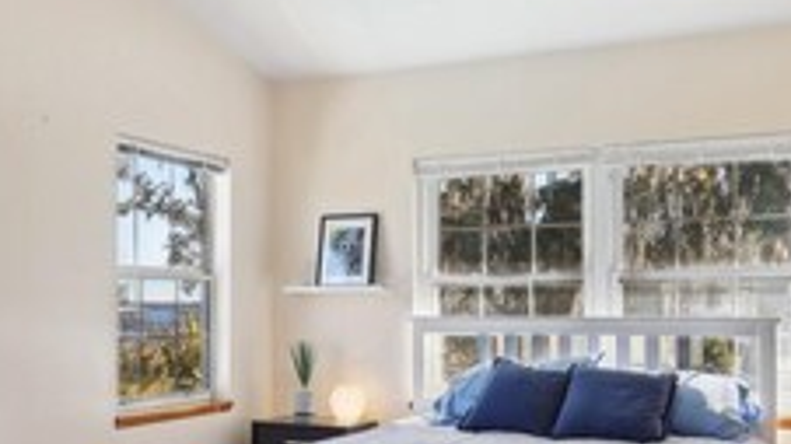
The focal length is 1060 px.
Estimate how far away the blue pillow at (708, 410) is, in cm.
408.6
